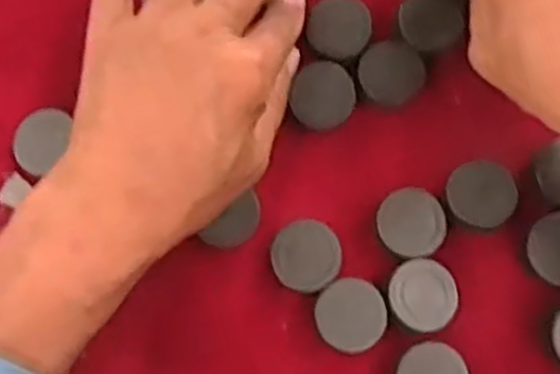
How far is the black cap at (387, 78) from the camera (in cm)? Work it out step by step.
Edges: (356, 74), (427, 74)
True size ≈ 3.5 cm
Size in the image = 427 - 356 = 71 px
Focal length ≈ 800 px
Distance from the camera = focal length × true size / size in the image = 800 × 3.5 / 71 = 39.4 cm
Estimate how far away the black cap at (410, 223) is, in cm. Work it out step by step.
Edges: (375, 223), (446, 223)
True size ≈ 3.4 cm
Size in the image = 446 - 375 = 71 px
Distance from the camera = focal length × true size / size in the image = 800 × 3.4 / 71 = 38.3 cm
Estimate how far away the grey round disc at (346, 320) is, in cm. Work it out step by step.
Edges: (350, 277), (350, 354)
True size ≈ 3.6 cm
Size in the image = 354 - 277 = 77 px
Distance from the camera = focal length × true size / size in the image = 800 × 3.6 / 77 = 37.4 cm
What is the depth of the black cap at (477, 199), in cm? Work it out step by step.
Edges: (444, 195), (518, 195)
True size ≈ 3.5 cm
Size in the image = 518 - 444 = 74 px
Distance from the camera = focal length × true size / size in the image = 800 × 3.5 / 74 = 37.8 cm
